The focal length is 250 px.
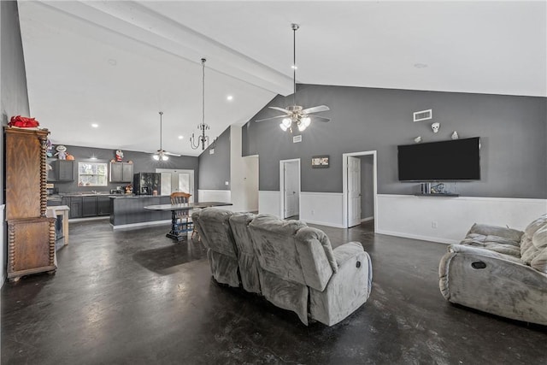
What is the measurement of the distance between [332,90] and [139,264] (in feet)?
19.6

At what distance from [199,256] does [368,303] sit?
272 cm

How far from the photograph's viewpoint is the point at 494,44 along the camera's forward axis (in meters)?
2.63

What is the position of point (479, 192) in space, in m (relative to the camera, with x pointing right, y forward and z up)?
(3.80, 4.52, -0.19)

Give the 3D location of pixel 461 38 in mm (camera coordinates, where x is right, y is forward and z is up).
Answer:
(2054, 2676, 1565)

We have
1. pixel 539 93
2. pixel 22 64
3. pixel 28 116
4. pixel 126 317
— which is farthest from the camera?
pixel 28 116

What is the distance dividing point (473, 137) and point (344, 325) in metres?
4.44

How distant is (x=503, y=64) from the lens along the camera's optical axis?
302cm

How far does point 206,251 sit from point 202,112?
4.68 meters

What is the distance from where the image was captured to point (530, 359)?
1.74m

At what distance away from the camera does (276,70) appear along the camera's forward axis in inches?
233

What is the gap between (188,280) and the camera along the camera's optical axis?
3137mm

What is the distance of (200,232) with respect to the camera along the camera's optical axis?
3109 mm

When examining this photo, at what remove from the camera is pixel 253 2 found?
9.59ft

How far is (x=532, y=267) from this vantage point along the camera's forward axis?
6.91ft

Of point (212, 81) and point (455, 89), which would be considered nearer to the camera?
point (455, 89)

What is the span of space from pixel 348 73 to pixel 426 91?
5.50 feet

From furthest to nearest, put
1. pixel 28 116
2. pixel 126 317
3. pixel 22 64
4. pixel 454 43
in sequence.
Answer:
pixel 28 116 → pixel 22 64 → pixel 454 43 → pixel 126 317

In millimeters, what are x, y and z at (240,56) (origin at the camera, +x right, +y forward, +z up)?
(-691, 5160, 2640)

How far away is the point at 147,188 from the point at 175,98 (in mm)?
3505

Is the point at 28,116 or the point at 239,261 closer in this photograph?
the point at 239,261

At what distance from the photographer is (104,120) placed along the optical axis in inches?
277

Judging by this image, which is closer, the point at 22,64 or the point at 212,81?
the point at 22,64
